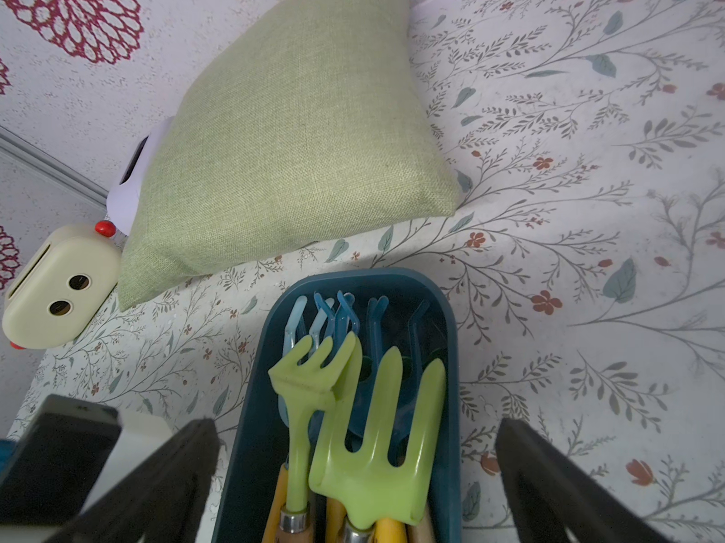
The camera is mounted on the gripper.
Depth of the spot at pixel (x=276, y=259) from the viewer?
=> about 15.5 inches
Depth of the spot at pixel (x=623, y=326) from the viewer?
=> about 8.3 inches
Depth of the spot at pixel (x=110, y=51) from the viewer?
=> about 20.3 inches
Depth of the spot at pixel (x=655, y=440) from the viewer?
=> about 7.3 inches
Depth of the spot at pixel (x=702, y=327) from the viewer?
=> about 7.6 inches
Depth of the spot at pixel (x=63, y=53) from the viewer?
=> about 20.2 inches
